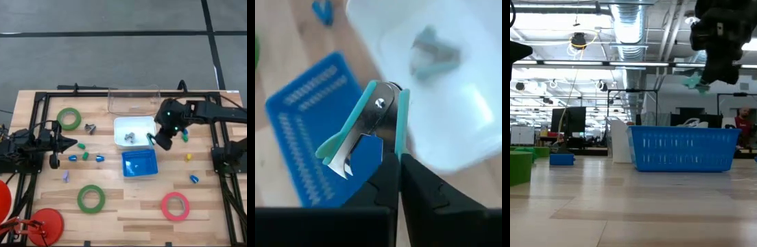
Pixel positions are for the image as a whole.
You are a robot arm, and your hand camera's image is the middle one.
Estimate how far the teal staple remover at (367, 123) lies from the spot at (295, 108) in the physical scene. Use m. About 0.202m, straight-line.
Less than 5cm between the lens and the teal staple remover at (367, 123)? no
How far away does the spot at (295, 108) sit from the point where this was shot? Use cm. I'd estimate 29.1cm.
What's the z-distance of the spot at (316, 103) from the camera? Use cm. Somewhere near 30.0cm.
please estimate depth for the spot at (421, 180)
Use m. I'd say 0.074m.
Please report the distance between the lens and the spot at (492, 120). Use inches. It's 9.2in away.
